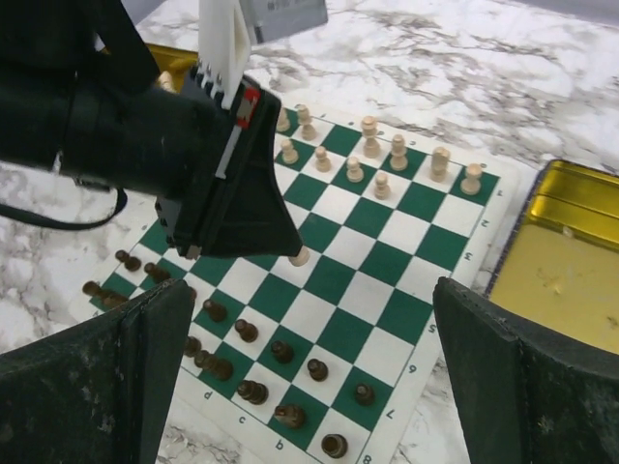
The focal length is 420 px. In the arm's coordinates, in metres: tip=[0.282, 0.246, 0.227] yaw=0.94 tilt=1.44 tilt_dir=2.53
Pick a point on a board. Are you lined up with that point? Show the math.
Board: at (344, 306)
Spot straight below the gripper: (361, 397)
Error right in the picture ≈ -0.012 m
Error up in the picture ≈ 0.079 m
Picture right, in the arm's axes = (cos(yaw), sin(yaw)) = (cos(0.94), sin(0.94)) = (0.590, 0.808)
Picture up, in the arm's axes = (-sin(yaw), cos(yaw)) = (-0.808, 0.590)
Move = error right * picture right + error up * picture up = -0.012 * (0.590, 0.808) + 0.079 * (-0.808, 0.590) = (-0.071, 0.037) m
Goal = tip + move = (0.282, 0.246) + (-0.071, 0.037) = (0.211, 0.283) m
Distance to move = sqrt((-0.071)^2 + 0.037^2) = 0.080 m
Lined up (within 0.02 m)? 0.080 >= 0.02, so no
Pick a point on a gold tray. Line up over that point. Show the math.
Gold tray: at (614, 271)
Spot straight below the gripper: (361, 397)
Error right in the picture ≈ 0.210 m
Error up in the picture ≈ 0.091 m
Picture right, in the arm's axes = (cos(yaw), sin(yaw)) = (cos(0.94), sin(0.94)) = (0.590, 0.808)
Picture up, in the arm's axes = (-sin(yaw), cos(yaw)) = (-0.808, 0.590)
Move = error right * picture right + error up * picture up = 0.210 * (0.590, 0.808) + 0.091 * (-0.808, 0.590) = (0.050, 0.223) m
Goal = tip + move = (0.282, 0.246) + (0.050, 0.223) = (0.332, 0.469) m
Distance to move = sqrt(0.050^2 + 0.223^2) = 0.229 m
Lined up to begin with (within 0.02 m)? 0.229 >= 0.02, so no
